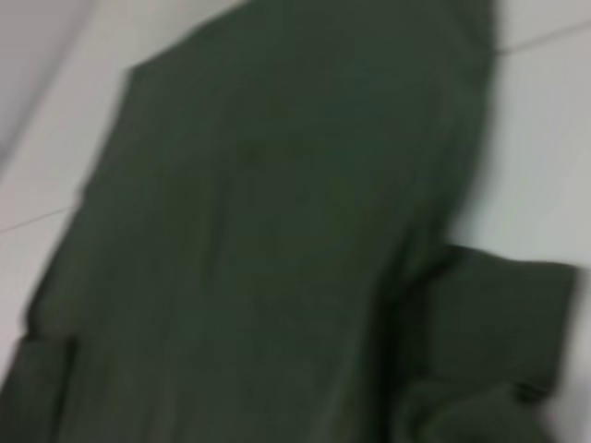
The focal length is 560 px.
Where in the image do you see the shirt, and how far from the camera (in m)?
(259, 240), 0.443 m

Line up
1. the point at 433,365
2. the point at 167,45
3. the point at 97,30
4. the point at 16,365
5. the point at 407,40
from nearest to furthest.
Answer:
1. the point at 433,365
2. the point at 407,40
3. the point at 16,365
4. the point at 167,45
5. the point at 97,30

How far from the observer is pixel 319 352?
354 millimetres

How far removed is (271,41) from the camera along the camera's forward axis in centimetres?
60.7

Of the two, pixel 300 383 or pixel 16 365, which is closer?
pixel 300 383

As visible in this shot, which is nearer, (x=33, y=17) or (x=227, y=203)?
(x=227, y=203)

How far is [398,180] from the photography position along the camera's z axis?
38.7cm

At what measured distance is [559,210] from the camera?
308mm

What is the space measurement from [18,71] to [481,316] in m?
0.98

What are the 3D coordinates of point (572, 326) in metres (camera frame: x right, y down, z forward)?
(0.132, 0.050, 0.276)

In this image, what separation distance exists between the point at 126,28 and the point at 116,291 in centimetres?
55.2

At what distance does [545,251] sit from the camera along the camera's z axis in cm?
30.1

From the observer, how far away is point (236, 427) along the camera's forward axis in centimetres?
36.6

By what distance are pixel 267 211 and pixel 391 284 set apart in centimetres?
14.6

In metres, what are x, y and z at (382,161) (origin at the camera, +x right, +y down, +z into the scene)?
(0.059, -0.045, 0.406)

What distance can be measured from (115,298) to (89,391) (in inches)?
3.41

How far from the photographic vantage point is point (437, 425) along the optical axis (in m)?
0.29

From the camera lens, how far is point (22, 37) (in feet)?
3.34
